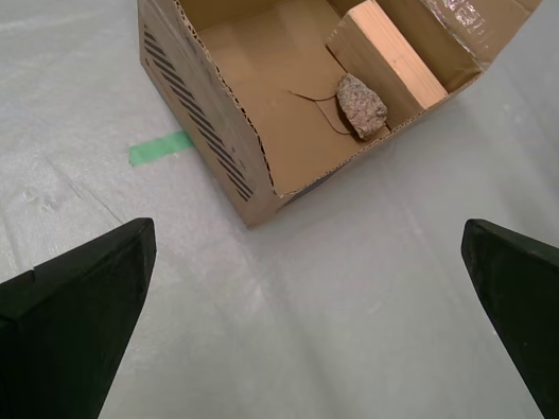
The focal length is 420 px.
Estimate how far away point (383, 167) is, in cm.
44.5
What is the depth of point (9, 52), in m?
0.390
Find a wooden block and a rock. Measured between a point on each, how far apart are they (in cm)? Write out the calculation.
Wooden block: pixel (370, 48), depth ≈ 41.8 cm
Rock: pixel (363, 106), depth ≈ 43.0 cm
Gap in the image plane ≈ 5.7 cm
Depth gap = 43.0 - 41.8 = 1.2 cm
Straight-line distance = √(gap in the image plane² + depth gap²) = √(5.7² + 1.2²) = 5.8 cm
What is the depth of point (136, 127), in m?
0.394
